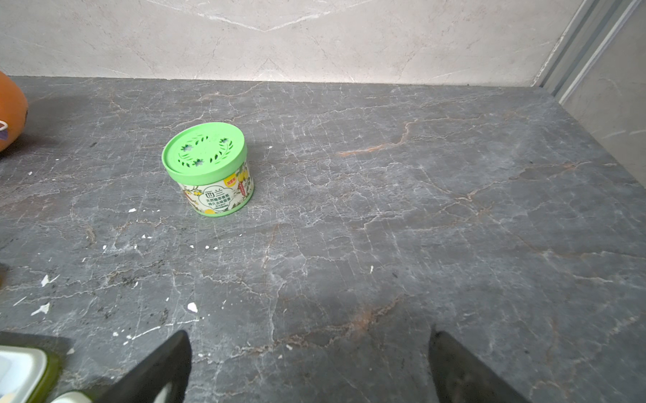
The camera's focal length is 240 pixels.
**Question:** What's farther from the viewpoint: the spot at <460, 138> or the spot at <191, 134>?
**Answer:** The spot at <460, 138>

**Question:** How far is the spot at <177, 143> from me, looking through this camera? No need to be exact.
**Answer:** 21 cm

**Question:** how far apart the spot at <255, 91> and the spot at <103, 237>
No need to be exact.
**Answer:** 27 cm

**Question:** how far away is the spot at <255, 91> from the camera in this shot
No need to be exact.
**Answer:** 38 cm

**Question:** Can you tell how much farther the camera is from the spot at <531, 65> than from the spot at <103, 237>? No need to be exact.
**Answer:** 17 cm

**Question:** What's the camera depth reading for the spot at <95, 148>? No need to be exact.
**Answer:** 29 cm

